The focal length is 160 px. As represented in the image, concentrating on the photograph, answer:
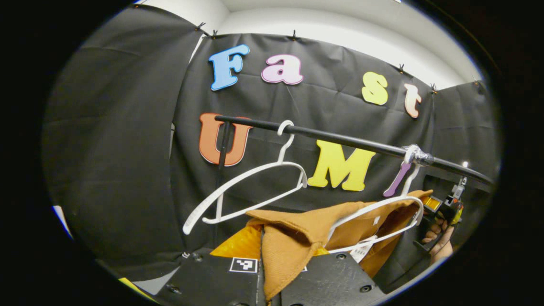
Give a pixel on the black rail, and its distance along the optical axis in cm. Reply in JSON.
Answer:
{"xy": [348, 142], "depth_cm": 20.8}

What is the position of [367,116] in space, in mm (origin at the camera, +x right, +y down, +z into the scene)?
(497, -215, 666)

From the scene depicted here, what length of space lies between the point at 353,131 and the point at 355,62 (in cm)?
48.2

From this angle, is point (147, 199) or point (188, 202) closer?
point (147, 199)

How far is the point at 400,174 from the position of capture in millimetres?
641

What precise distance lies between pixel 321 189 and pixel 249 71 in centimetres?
80.4

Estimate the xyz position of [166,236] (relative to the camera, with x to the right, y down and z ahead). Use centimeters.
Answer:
(-68.1, 62.2, 66.8)

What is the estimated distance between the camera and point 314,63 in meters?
0.690

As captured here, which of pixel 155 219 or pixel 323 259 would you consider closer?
pixel 323 259

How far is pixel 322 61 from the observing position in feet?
2.237

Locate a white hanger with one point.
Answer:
(376, 206)

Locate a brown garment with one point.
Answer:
(300, 234)

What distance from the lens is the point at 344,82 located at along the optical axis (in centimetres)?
67.5

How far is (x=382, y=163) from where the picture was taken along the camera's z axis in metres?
0.686

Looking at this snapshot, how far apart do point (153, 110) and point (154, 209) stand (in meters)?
0.622

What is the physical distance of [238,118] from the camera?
34.0 centimetres

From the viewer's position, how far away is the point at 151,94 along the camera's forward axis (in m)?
0.560

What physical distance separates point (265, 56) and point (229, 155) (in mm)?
655

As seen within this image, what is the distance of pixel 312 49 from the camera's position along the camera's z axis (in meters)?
0.675

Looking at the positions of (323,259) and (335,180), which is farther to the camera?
(335,180)
